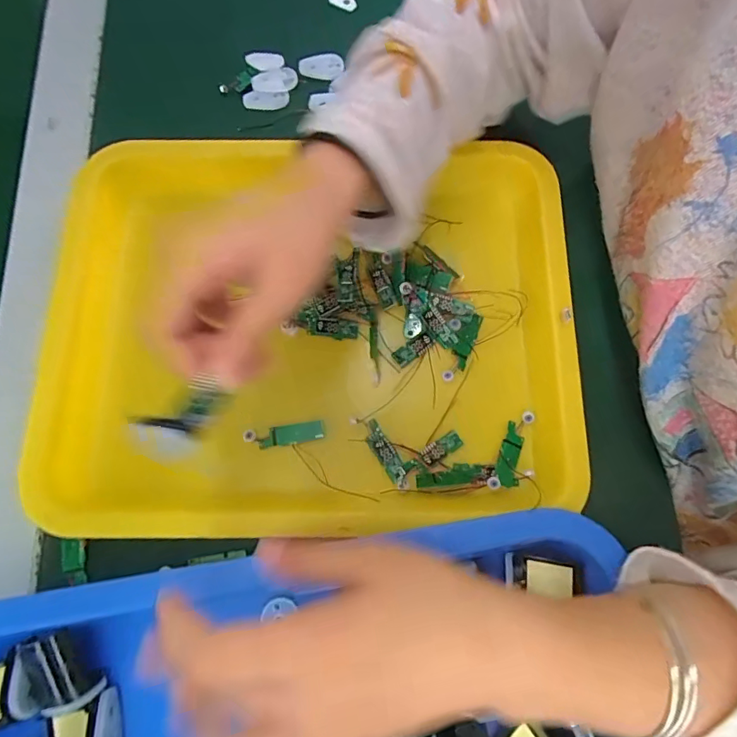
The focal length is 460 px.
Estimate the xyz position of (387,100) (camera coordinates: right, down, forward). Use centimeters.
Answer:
(1.0, -14.0, 23.6)

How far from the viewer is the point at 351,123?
222 millimetres

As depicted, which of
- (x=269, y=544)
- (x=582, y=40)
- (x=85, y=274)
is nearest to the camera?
(x=269, y=544)

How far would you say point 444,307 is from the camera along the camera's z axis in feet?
1.014

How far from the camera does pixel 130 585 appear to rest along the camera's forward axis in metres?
0.250

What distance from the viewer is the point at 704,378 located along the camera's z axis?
0.747 ft

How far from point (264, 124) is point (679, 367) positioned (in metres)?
0.341

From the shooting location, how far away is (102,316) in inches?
12.58

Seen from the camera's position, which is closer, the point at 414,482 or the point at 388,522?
the point at 388,522

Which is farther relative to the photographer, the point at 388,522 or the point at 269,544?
the point at 388,522

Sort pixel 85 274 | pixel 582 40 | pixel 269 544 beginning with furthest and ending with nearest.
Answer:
1. pixel 85 274
2. pixel 582 40
3. pixel 269 544

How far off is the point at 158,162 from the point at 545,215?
0.273 metres

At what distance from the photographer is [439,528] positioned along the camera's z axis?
252mm

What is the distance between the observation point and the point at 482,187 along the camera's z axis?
1.059 ft

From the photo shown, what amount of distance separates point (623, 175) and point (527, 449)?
180 millimetres

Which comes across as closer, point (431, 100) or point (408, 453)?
point (431, 100)

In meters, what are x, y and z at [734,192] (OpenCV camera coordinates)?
(0.160, -0.077, 0.193)

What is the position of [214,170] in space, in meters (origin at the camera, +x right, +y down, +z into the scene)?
(-0.108, -0.139, 0.324)

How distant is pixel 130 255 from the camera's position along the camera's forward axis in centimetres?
32.8

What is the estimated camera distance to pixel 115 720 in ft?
0.849

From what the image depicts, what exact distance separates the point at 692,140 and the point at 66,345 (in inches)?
14.47

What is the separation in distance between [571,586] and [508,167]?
273mm

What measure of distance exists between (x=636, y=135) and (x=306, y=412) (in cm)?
27.0
